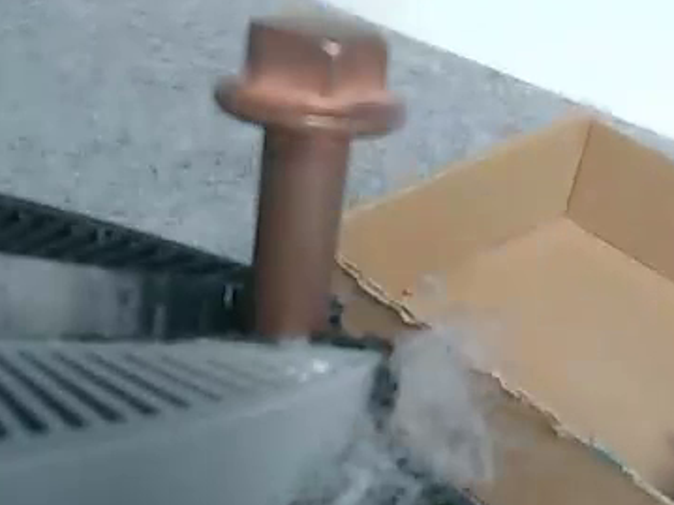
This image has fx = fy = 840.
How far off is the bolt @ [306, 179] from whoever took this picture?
4 inches
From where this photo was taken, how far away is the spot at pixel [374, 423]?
4 inches
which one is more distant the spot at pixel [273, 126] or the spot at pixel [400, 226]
the spot at pixel [400, 226]
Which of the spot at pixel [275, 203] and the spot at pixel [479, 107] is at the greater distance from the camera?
the spot at pixel [479, 107]
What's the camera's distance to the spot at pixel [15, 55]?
18 inches
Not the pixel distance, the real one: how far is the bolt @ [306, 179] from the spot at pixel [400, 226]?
9 inches
